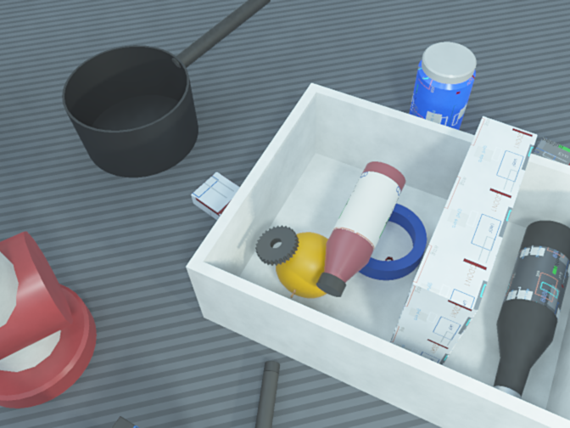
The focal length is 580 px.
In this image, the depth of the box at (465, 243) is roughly 0.529 m.
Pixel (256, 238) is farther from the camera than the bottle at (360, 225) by 0.107 m.
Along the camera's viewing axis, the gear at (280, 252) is 0.643 m out.
